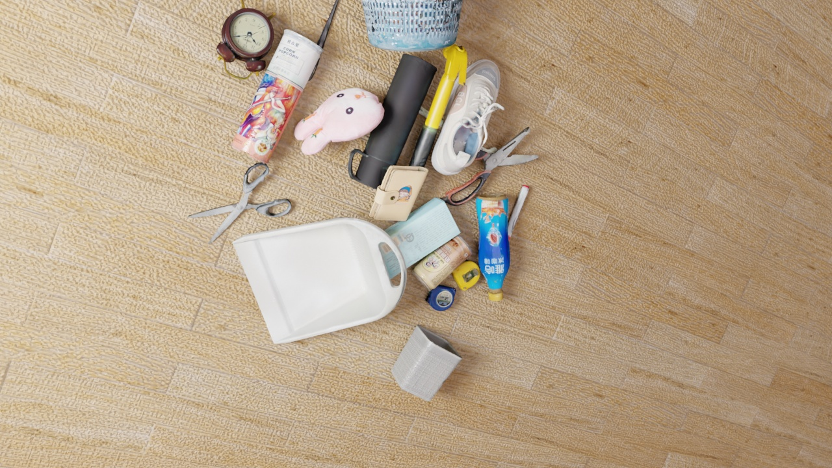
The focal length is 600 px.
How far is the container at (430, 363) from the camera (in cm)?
120.4
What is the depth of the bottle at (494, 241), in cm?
120.8
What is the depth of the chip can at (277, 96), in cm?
99.9
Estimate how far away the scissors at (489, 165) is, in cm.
116.9
